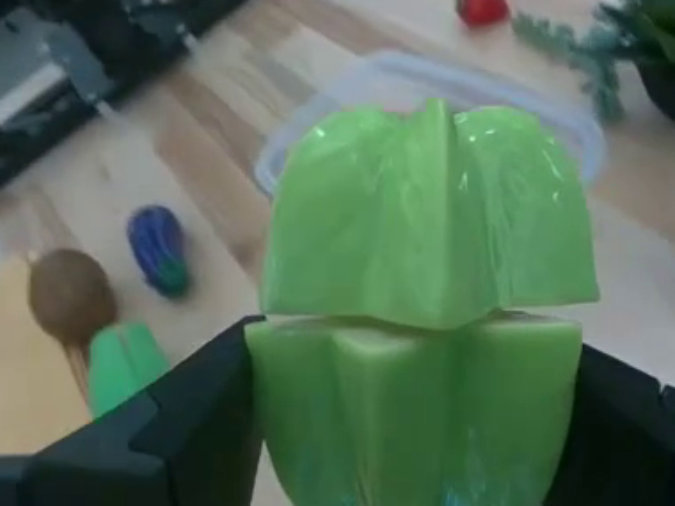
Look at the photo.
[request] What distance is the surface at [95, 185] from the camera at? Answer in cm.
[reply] 49.7 cm
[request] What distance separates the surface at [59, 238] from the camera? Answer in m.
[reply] 0.473 m
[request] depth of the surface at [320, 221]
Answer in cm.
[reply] 8.6 cm
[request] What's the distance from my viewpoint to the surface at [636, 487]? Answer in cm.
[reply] 6.6 cm
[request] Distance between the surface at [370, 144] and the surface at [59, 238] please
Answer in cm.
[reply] 45.4 cm
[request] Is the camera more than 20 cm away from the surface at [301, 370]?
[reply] nope
